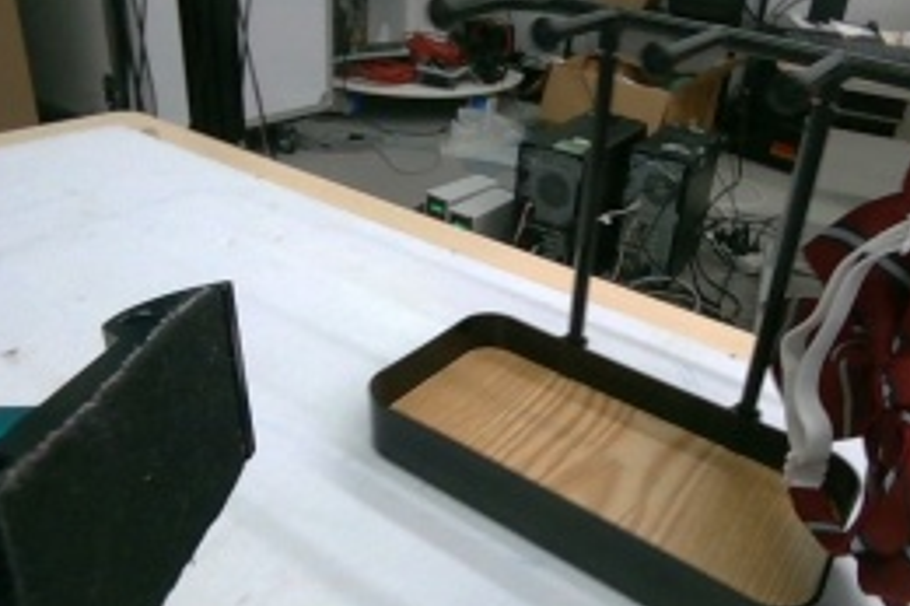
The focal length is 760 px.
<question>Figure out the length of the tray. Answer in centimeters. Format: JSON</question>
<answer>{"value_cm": 20.1}</answer>
